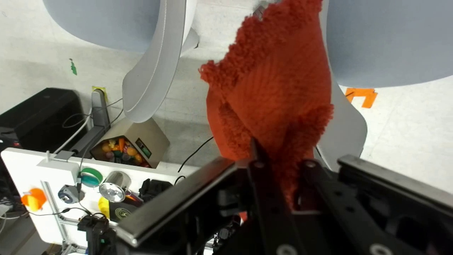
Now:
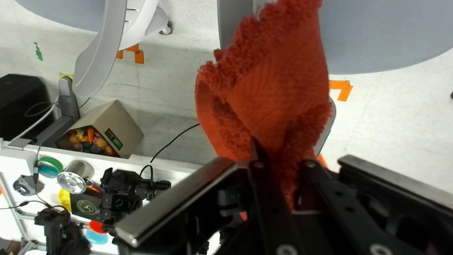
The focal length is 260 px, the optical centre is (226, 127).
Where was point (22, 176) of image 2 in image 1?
[65, 186]
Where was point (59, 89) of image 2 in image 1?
[92, 100]
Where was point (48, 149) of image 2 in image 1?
[90, 161]
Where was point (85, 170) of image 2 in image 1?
[123, 181]
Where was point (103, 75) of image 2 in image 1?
[155, 103]
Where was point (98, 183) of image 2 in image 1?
[136, 193]
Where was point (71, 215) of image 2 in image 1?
[109, 221]
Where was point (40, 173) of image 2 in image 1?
[83, 183]
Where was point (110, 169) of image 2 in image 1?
[148, 180]
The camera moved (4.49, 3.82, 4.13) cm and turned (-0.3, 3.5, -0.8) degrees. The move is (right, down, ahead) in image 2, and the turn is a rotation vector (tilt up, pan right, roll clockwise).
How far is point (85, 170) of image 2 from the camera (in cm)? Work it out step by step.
Match in image 1: (123, 181)
Lens distortion: small
Corrected for the turn = (123, 181) rotated by (0.3, -3.5, 0.8) degrees = (104, 179)
Parallax in x = 104 - 85 = 19 px
Pixels from centre = 104 - 226 = -122 px
Depth = (focal length × move right - pixels from centre × move ahead) / parallax = (260 × 4.49 - (-122) × 4.13) / 19 = (1167.4 - (-503.86)) / 19 = 1671.26 / 19 = 88.0 cm
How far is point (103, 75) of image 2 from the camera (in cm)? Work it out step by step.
Match in image 1: (155, 103)
Lens distortion: small
Corrected for the turn = (155, 103) rotated by (0.3, -3.5, 0.8) degrees = (138, 100)
Parallax in x = 138 - 103 = 35 px
Pixels from centre = 138 - 226 = -88 px
Depth = (focal length × move right - pixels from centre × move ahead) / parallax = (260 × 4.49 - (-88) × 4.13) / 35 = (1167.4 - (-363.44)) / 35 = 1530.84 / 35 = 43.7 cm
